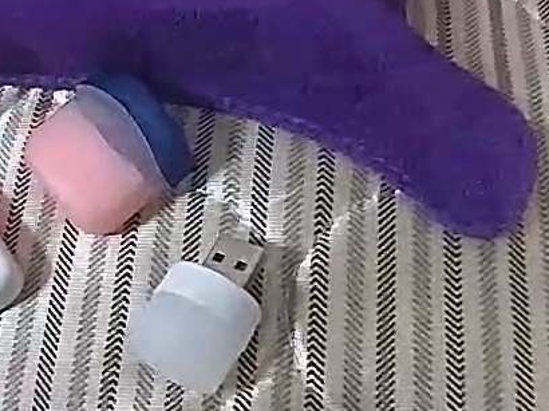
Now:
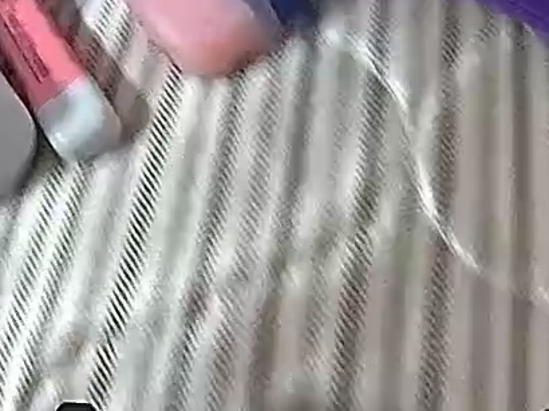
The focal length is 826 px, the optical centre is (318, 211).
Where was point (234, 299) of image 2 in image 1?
out of view
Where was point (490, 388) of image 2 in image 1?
out of view
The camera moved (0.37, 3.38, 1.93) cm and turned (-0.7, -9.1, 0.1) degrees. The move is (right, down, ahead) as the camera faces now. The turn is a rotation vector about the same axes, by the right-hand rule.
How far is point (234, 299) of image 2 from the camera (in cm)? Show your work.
In image 1: out of view, so can't triangulate
Estimated depth ≈ 16.1 cm
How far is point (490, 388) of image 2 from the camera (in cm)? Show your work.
In image 1: out of view, so can't triangulate
Estimated depth ≈ 14.5 cm
